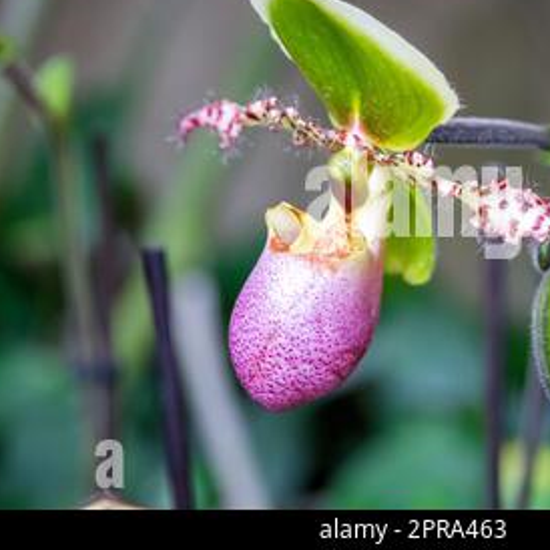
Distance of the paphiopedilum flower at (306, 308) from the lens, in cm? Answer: 31.3 cm
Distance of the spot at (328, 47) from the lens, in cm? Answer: 30.8 cm
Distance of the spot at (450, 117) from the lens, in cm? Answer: 31.2 cm
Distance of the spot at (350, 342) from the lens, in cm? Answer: 31.0 cm
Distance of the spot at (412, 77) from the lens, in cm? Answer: 30.7 cm
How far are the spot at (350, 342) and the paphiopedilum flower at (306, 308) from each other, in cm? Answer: 1.0 cm
